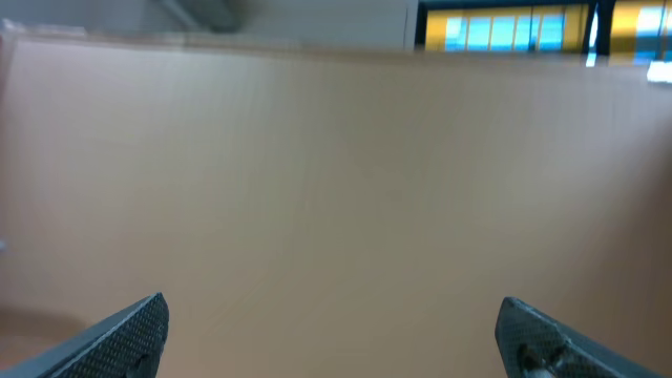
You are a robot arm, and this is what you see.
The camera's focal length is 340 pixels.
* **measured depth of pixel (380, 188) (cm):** 64.9
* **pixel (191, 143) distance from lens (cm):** 73.3
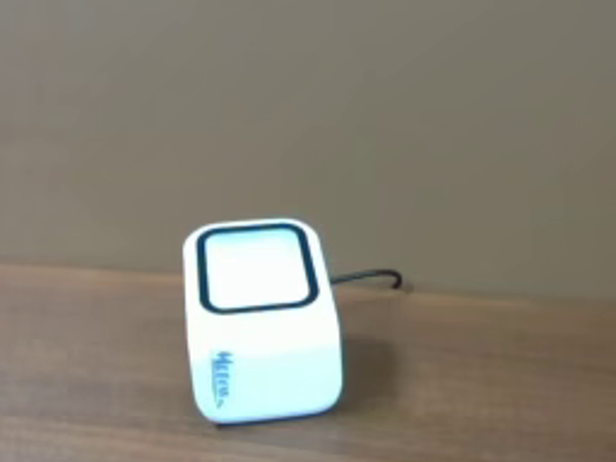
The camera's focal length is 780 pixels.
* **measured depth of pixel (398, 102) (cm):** 59.2
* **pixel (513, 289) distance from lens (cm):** 61.8
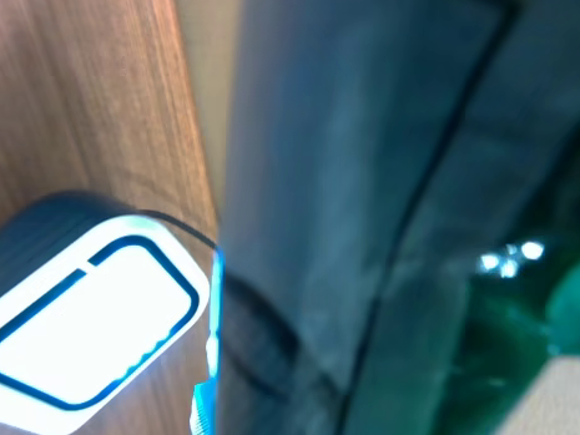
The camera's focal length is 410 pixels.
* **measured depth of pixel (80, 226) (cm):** 17.8
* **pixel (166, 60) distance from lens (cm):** 28.5
